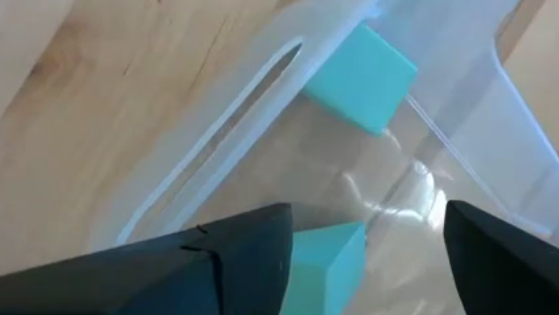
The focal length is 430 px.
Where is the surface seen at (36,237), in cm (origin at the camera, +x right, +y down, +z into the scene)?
(-7.4, 2.4, 14.0)

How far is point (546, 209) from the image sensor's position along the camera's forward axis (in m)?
0.225

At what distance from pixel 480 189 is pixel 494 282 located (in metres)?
0.140

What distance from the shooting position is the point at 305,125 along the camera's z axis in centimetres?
15.9

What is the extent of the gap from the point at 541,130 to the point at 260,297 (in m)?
0.189

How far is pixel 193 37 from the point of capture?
138 millimetres

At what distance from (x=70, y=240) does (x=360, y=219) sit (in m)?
0.107

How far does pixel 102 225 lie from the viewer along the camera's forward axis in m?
0.145

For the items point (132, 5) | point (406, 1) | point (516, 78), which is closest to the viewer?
point (132, 5)

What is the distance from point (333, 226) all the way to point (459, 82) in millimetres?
83

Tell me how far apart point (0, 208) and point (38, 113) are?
3.1cm

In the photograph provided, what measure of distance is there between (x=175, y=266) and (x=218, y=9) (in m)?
0.104

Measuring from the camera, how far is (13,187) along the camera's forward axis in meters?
0.134

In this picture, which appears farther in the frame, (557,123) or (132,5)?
(557,123)

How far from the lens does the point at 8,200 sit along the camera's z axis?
5.30 inches

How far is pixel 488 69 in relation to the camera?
181 millimetres

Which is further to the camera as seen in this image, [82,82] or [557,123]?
[557,123]

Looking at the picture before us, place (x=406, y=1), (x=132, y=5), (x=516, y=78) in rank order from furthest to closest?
(x=516, y=78) > (x=406, y=1) > (x=132, y=5)

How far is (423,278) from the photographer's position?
0.207 metres

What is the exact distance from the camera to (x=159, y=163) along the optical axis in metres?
0.145

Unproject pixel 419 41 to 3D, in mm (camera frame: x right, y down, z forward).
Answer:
(56, -46, 165)

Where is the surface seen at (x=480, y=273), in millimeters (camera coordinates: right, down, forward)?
(40, 23, 81)

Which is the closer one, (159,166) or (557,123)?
(159,166)
